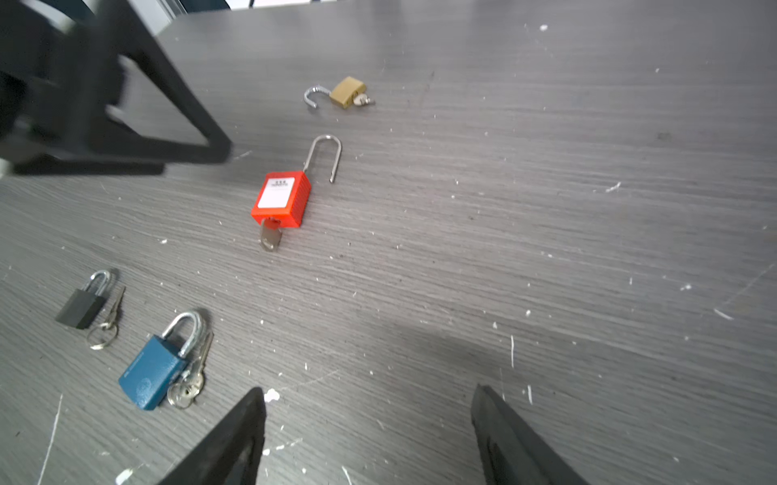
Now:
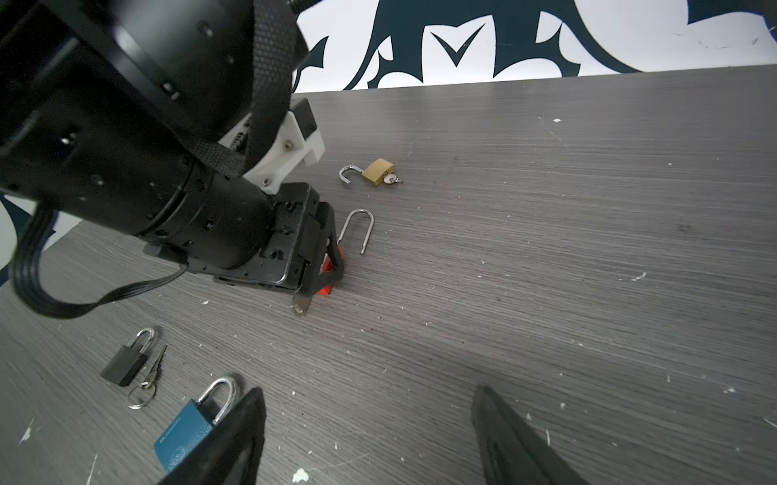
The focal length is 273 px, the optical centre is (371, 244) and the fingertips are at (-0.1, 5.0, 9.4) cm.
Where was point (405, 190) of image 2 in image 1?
[377, 111]
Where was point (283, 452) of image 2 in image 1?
[253, 376]
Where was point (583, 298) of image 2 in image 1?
[556, 211]
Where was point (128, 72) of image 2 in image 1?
out of view
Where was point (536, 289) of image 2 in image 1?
[510, 205]
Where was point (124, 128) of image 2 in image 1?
out of view
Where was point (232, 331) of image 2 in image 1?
[195, 267]
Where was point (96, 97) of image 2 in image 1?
out of view
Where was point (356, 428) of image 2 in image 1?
[326, 349]
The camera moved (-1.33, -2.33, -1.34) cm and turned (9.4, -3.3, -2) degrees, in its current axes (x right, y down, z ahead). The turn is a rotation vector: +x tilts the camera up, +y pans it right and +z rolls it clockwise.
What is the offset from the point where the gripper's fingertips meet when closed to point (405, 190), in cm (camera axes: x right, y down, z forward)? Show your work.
Match in image 1: (377, 111)
Lens distortion: small, but non-square pixels can throw off triangulation
Estimated depth ≈ 32.6 cm
Right of the camera ≈ 4.1 cm
Down from the camera ≈ -6.2 cm
Offset = (right, down, depth) - fingertips = (4.1, -6.2, 32.6) - (-0.1, 5.0, 9.4) = (4.2, -11.2, 23.2) cm
Between the fingers? no
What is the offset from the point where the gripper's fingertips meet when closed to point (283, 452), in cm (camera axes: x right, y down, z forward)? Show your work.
Match in image 1: (253, 376)
Lens distortion: small
With the camera's turn undone = (253, 376) rotated by (-9.4, 3.3, 2) degrees = (255, 428)
Disparity in x = 255 - 283 = -28 px
Pixels from centre = 255 - 371 = -116 px
Depth = (focal length × move right - pixels from centre × move ahead) / disparity = (273 × (-1.33) - (-116) × (-1.34)) / (-28) = (-363.09 - 155.44) / (-28) = -518.53 / (-28) = 18.5 cm
Right of the camera ≈ -6.0 cm
Down from the camera ≈ 13.2 cm
Offset = (right, down, depth) - fingertips = (-6.0, 13.2, 18.5) - (-0.1, 5.0, 9.4) = (-5.9, 8.2, 9.1) cm
Between the fingers? no
